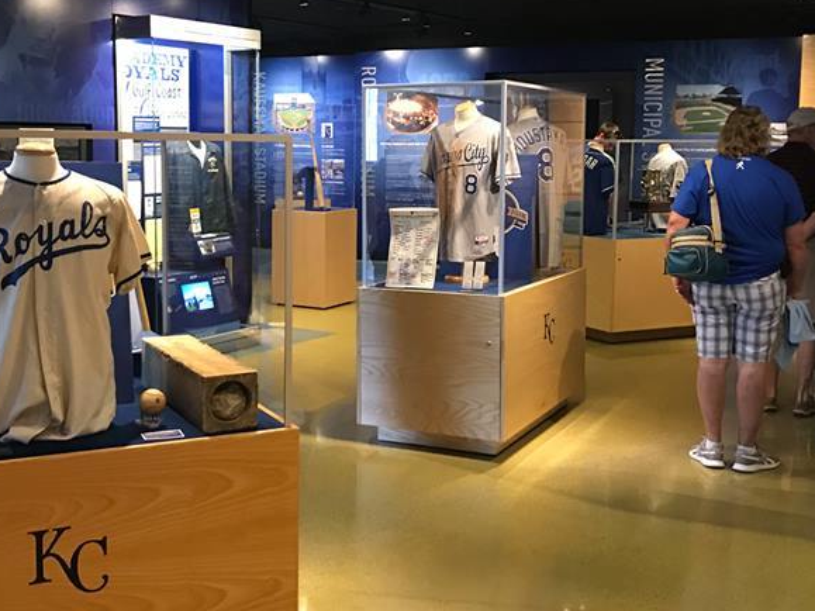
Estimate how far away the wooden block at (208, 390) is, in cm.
265.6
